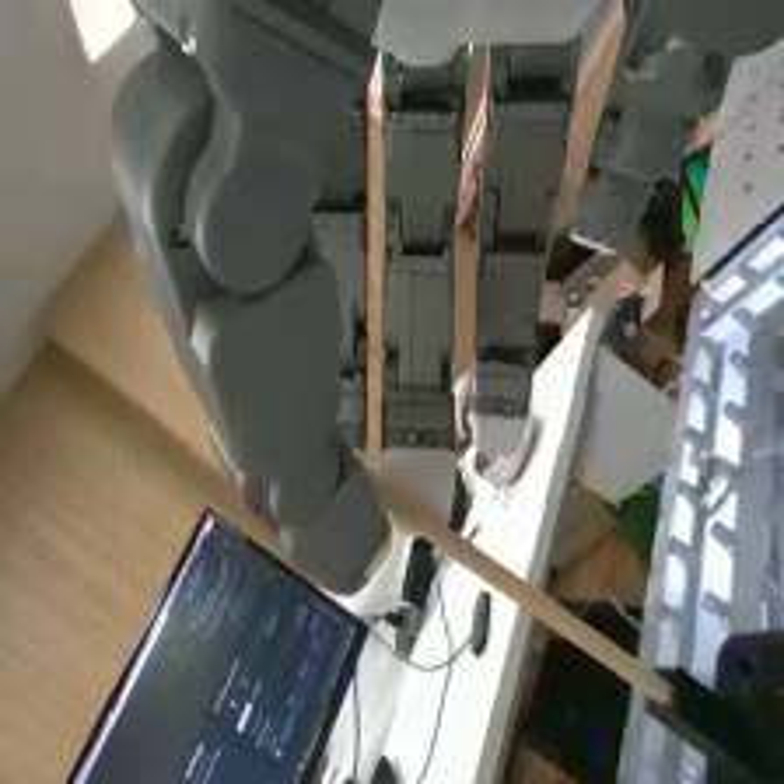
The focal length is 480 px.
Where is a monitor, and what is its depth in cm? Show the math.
Pixel: (243, 670)
Edges: (140, 647), (324, 741)
Size in pixels = √((324 - 140)² + (741 - 647)²) = 207 px
Real size ≈ 32.3 cm
Distance = focal length · real size / size in pixels = 480 · 32.3 / 207 = 74.9 cm
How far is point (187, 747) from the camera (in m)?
0.740
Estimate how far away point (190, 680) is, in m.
0.768
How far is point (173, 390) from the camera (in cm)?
246.5
